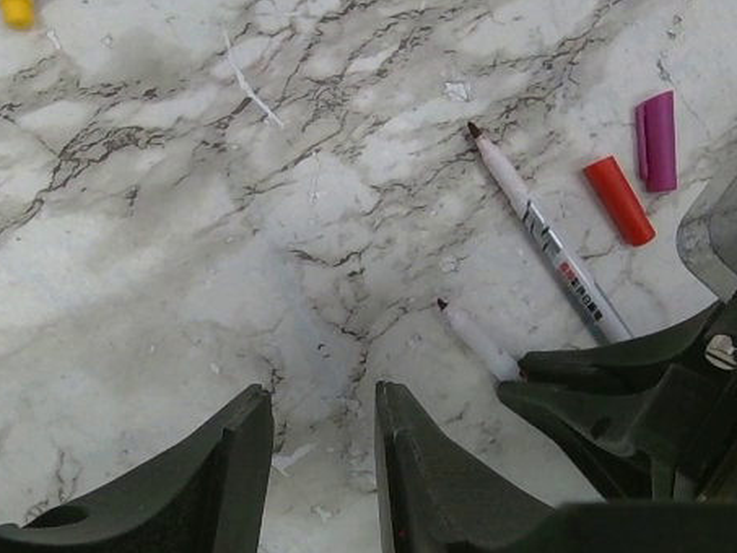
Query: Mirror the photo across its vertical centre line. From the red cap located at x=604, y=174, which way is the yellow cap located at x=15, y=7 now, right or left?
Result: Right.
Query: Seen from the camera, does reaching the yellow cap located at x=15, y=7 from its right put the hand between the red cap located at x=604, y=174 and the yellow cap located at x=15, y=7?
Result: Yes.
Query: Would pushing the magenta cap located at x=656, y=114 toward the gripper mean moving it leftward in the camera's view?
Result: Yes.
